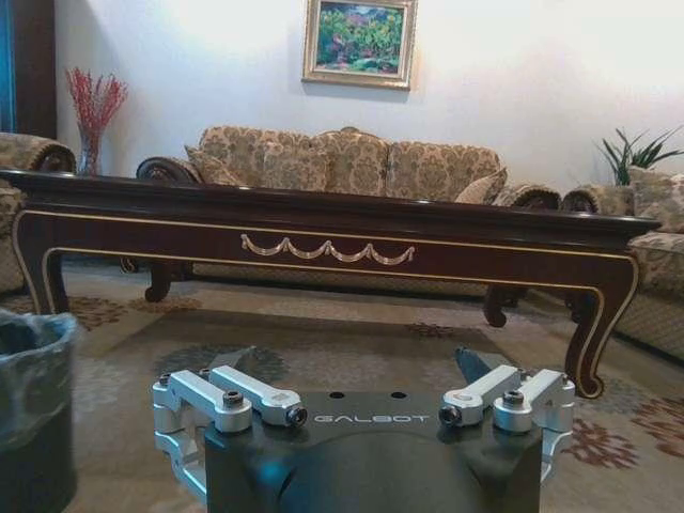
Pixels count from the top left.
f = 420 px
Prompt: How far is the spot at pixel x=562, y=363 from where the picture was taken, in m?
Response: ~1.425m

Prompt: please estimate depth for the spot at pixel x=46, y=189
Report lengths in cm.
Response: ~108.3cm

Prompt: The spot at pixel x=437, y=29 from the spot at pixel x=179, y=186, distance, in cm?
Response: ~270.4cm

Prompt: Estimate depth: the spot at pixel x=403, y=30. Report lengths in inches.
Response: ~118.4in

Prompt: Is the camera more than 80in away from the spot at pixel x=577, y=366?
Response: No

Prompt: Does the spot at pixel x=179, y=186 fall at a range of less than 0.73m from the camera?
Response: No

